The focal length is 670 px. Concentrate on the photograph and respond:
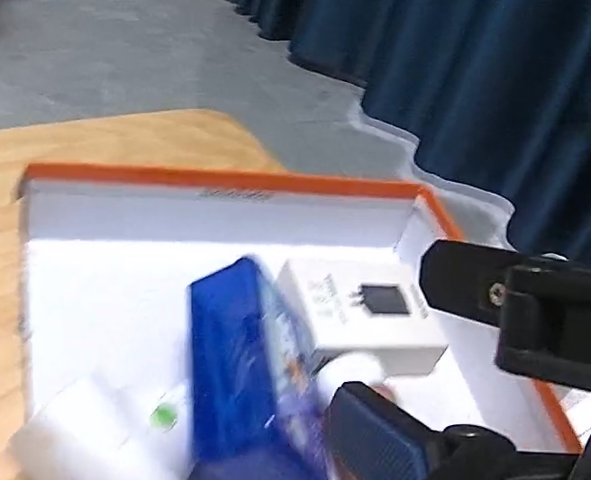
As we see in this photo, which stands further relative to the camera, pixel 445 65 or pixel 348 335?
pixel 445 65

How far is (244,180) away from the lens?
345 mm

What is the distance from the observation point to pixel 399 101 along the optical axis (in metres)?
1.359

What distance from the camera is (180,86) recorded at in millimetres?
1299

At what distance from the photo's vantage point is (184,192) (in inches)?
13.26

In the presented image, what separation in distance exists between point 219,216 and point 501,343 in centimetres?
24.6

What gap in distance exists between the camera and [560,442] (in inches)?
11.16

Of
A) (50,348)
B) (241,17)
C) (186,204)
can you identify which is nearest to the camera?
(50,348)

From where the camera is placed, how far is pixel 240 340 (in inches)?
9.67

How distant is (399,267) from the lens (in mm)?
360

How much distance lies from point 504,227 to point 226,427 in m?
1.110

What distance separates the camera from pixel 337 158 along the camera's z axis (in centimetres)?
126.1

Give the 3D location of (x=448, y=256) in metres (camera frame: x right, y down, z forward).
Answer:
(0.040, 0.004, 0.175)

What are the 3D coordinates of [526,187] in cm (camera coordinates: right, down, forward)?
(42.9, -9.3, 118.8)

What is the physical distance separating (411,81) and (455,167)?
201 mm

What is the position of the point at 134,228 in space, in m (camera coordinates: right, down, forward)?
(-0.083, -0.006, 0.340)

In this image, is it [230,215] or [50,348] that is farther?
[230,215]

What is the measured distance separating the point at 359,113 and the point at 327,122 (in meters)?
0.112

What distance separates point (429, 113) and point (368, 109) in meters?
0.151

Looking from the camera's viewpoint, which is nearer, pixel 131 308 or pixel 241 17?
pixel 131 308

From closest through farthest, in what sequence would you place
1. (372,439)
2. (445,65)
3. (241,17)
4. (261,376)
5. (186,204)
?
(372,439) < (261,376) < (186,204) < (445,65) < (241,17)

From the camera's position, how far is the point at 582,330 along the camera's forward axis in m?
0.108

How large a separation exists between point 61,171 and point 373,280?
16.5 cm
